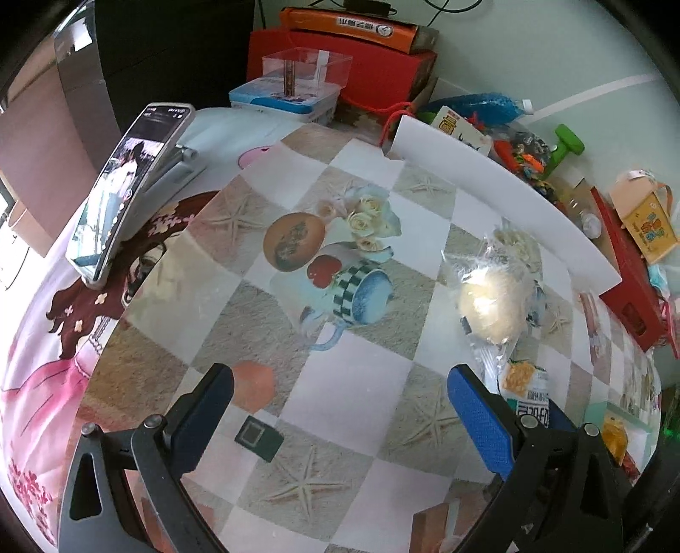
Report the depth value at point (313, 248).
Its depth is about 18.5 cm.
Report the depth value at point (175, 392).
Its depth is about 12.7 cm.
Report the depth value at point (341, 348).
Its depth is about 15.9 cm.
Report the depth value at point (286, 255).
Its depth is about 17.9 cm.
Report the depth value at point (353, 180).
Its depth is about 22.0 cm.
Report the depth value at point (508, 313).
Its depth is about 14.2 cm.
